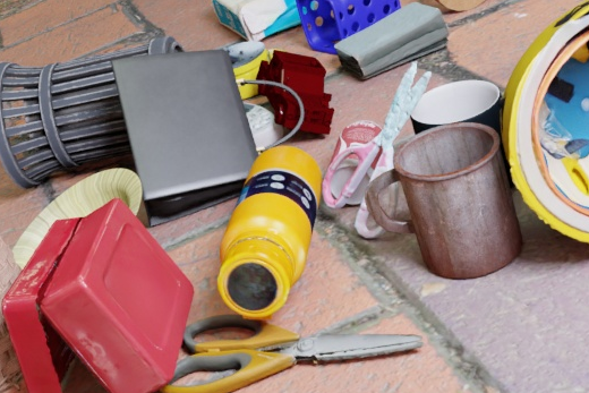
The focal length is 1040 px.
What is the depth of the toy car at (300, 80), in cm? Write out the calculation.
Endpoints: (302, 55), (302, 134)
Real span ≈ 9.6 cm
Span in the image = 134 − 55 = 79 px
Depth = focal length × real span / span in the image = 1040 × 9.6 / 79 = 126.4 cm
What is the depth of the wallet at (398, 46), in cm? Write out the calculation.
Endpoints: (339, 60), (443, 18)
Real span ≈ 14.3 cm
Span in the image = √((443 − 339)² + (60 − 18)²) = 112 px
Depth = focal length × real span / span in the image = 1040 × 14.3 / 112 = 132.8 cm
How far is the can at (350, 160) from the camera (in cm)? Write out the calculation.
Endpoints: (370, 121), (332, 207)
Real span ≈ 9.7 cm
Span in the image = √((370 − 332)² + (207 − 121)²) = 94 px
Depth = focal length × real span / span in the image = 1040 × 9.7 / 94 = 107.3 cm
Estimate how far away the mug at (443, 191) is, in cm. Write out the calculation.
Endpoints: (365, 200), (514, 200)
Real span ≈ 12.7 cm
Span in the image = 514 − 365 = 149 px
Depth = focal length × real span / span in the image = 1040 × 12.7 / 149 = 88.6 cm
